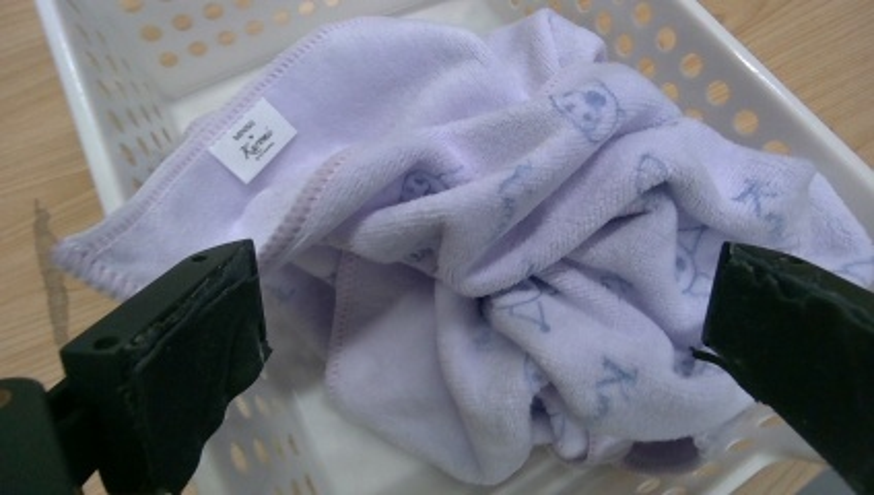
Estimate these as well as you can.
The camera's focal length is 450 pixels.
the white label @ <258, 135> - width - 18 mm
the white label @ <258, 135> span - 28 mm
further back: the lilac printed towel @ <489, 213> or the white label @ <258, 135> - the white label
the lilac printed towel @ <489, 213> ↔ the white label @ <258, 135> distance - 99 mm
